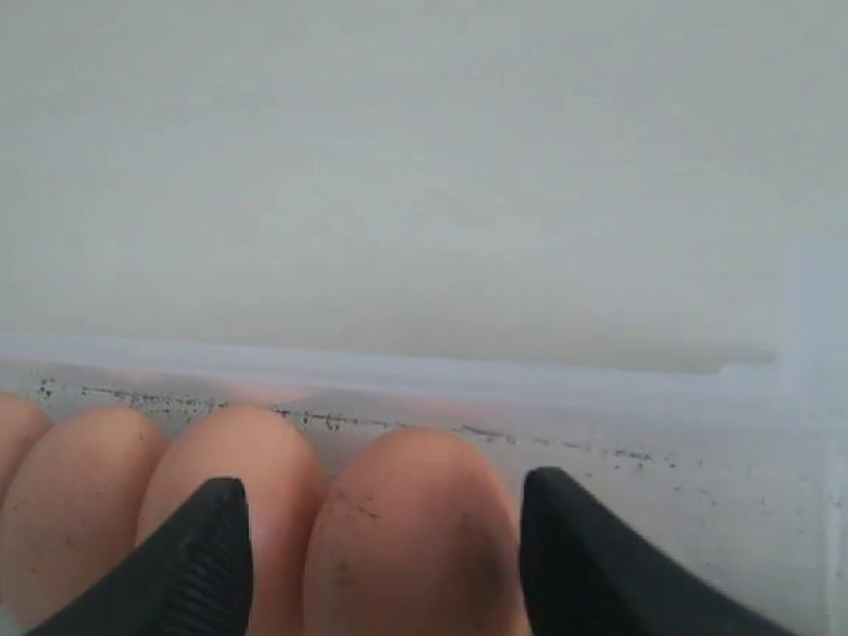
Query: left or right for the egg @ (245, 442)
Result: Easy: left.
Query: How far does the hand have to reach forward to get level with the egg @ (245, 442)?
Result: Close to 2.9 cm.
